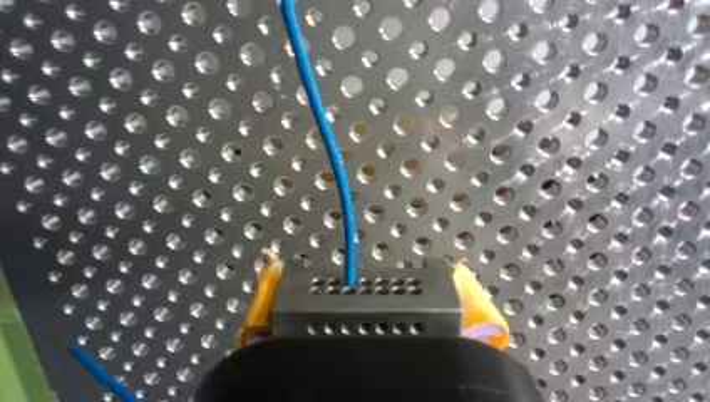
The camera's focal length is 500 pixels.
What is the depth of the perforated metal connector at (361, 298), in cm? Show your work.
Physical span ≈ 4.0 cm
Edge pixels: (274, 300), (457, 297)
Apparent span = sqrt((457 - 274)^2 + (300 - 297)^2) = 183 px
Distance from the camera = focal length * physical span / apparent span = 500 * 4.0 / 183 = 10.9 cm
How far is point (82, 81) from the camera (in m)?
0.226
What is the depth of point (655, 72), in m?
0.208
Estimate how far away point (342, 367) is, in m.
0.083
